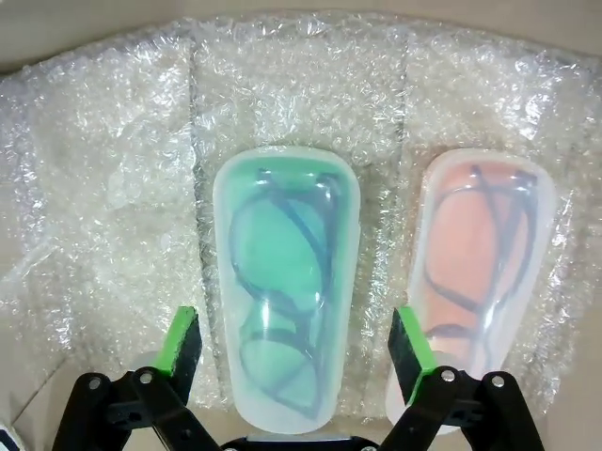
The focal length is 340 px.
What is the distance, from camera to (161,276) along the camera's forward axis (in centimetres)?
18.1

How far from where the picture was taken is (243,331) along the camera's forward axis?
163 mm

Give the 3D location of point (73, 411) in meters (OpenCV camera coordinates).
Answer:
(-0.063, 0.050, 0.069)

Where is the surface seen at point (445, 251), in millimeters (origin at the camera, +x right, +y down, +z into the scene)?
(65, 9, 144)

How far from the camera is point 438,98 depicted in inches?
5.24

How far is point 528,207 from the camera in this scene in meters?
0.132

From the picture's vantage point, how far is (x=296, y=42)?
128 mm

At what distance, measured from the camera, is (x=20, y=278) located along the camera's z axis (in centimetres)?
15.8

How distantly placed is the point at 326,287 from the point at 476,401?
84 mm

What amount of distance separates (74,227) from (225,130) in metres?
0.113

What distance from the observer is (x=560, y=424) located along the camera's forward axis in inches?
5.74

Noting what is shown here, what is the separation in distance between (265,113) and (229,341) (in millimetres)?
120

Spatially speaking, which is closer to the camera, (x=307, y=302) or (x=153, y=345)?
(x=307, y=302)

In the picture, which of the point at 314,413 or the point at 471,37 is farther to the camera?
the point at 314,413

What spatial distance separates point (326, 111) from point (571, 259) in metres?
0.153

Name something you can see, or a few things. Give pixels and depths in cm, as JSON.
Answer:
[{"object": "green case", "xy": [287, 281], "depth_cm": 14.9}, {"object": "pink case", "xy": [479, 255], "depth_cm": 14.2}]

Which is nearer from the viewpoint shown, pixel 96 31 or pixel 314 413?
pixel 96 31

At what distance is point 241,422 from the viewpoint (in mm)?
206
